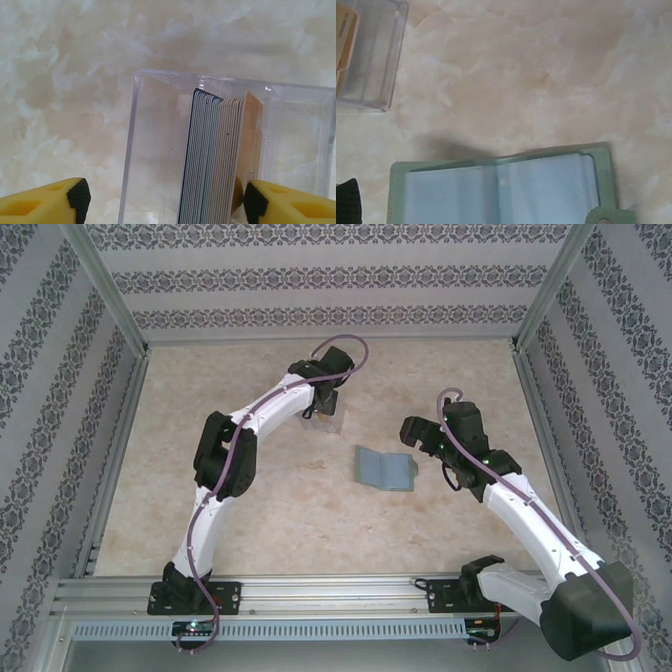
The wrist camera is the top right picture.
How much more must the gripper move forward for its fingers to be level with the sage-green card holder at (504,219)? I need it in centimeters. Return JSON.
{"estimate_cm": 11.2}
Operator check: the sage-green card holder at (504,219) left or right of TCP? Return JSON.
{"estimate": "left"}
